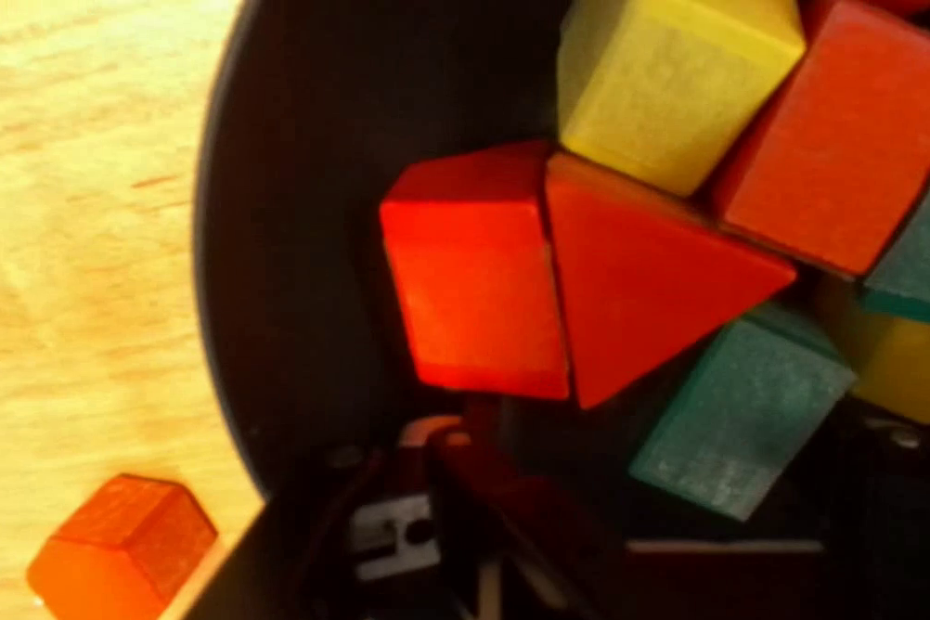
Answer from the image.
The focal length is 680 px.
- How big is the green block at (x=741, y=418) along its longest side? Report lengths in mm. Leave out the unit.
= 42
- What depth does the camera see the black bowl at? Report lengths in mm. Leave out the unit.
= 105
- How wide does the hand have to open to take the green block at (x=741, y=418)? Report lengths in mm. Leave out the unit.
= 27
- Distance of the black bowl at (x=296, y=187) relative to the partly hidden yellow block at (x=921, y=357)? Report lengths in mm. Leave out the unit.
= 112
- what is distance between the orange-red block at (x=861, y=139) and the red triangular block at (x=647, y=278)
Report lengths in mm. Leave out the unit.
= 37
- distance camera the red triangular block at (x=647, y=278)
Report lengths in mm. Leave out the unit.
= 110
